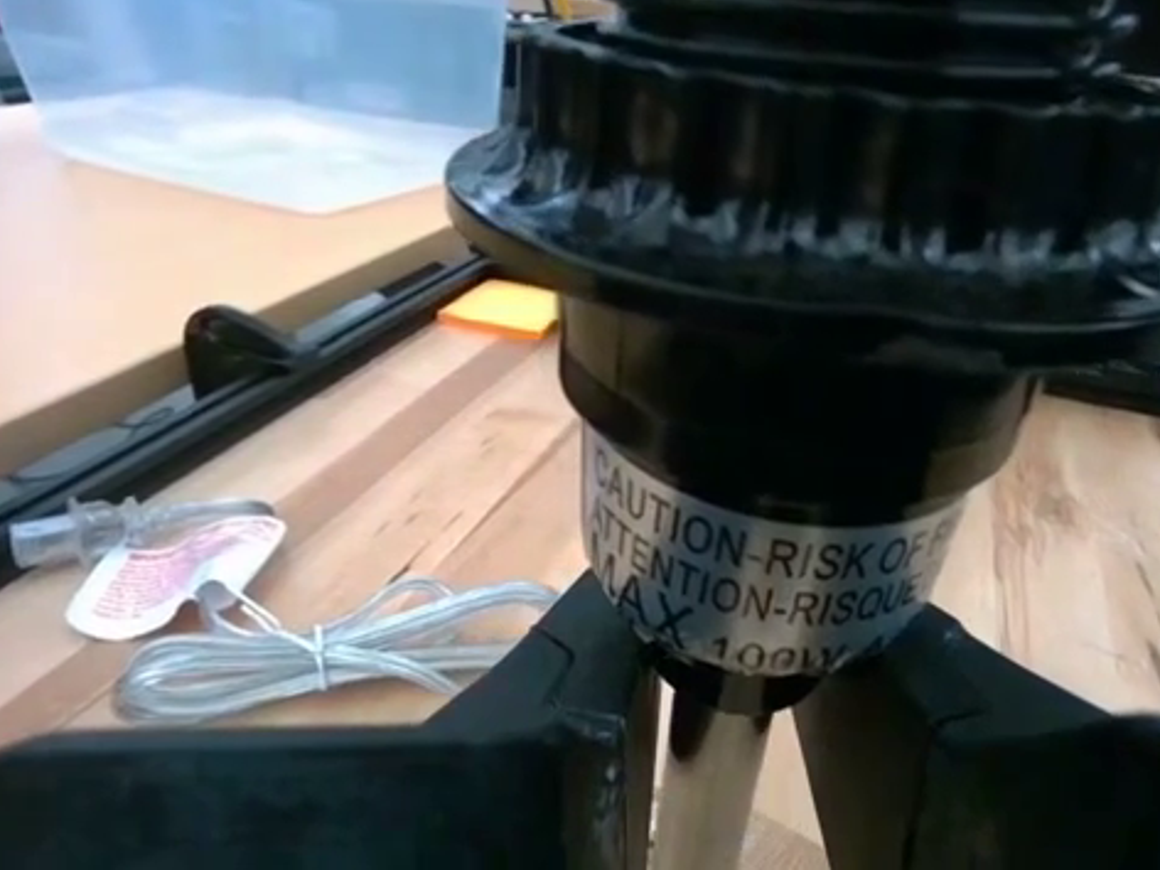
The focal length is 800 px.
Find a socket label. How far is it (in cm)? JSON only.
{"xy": [770, 598], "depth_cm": 6.7}
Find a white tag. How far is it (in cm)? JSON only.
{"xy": [146, 578], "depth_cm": 27.0}
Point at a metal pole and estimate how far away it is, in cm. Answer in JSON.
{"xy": [713, 738], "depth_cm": 8.1}
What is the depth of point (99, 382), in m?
0.35
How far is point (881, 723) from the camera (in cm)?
6.5
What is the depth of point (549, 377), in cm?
41.1
